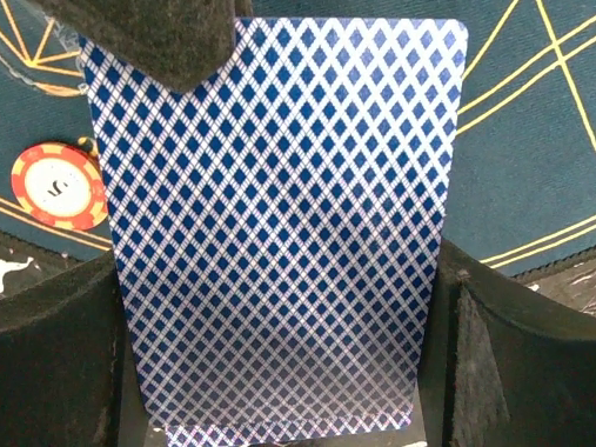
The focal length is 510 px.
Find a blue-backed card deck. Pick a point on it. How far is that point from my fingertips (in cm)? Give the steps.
Where the fingertips would meet: at (290, 230), depth ≈ 14.9 cm
Blue-backed card deck: at (276, 169), depth ≈ 9.2 cm
Forward = object depth - fingertip depth = 9.2 - 14.9 = -5.7 cm
Right of the fingertips ≈ 0.1 cm
Down from the fingertips ≈ -1.8 cm
Distance = √(forward² + right² + down²) = √((-5.7)² + 0.1² + (-1.8)²) = 6.0 cm
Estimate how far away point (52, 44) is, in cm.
19.5
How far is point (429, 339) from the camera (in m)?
0.110
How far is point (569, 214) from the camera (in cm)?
22.5
